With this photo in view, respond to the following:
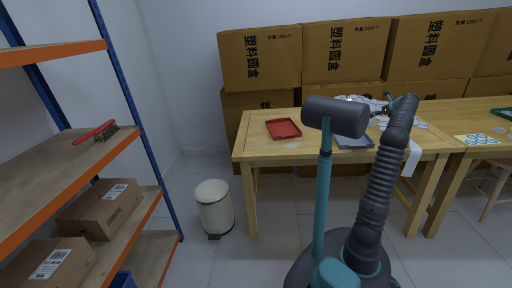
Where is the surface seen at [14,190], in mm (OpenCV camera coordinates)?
(-832, 160, 750)

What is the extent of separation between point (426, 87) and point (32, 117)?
2507 mm

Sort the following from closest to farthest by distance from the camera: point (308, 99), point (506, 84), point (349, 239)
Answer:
1. point (308, 99)
2. point (349, 239)
3. point (506, 84)

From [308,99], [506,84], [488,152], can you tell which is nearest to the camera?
[308,99]

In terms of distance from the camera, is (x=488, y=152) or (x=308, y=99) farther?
(x=488, y=152)

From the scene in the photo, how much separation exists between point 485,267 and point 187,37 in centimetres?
277.0

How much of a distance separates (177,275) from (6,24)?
1.568 metres

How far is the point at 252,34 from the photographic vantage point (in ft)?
5.127

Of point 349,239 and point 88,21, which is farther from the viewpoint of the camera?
point 88,21

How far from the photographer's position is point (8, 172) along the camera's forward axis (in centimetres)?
85.8

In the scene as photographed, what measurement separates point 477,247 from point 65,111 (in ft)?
8.710

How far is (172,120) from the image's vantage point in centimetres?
249.7

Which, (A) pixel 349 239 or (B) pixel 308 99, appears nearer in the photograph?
(B) pixel 308 99

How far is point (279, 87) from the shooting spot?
5.717 feet

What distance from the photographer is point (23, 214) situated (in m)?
0.642

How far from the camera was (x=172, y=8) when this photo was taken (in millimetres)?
1946

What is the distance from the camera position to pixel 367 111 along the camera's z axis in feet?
2.194

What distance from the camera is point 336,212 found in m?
1.746

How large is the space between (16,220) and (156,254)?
0.964m

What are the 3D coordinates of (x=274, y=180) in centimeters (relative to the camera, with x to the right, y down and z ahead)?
(18.3, 36.1, 215.3)

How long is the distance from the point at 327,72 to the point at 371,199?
114.0cm

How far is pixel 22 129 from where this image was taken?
1015 mm

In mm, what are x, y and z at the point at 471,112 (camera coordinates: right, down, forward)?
(1410, -206, 1425)
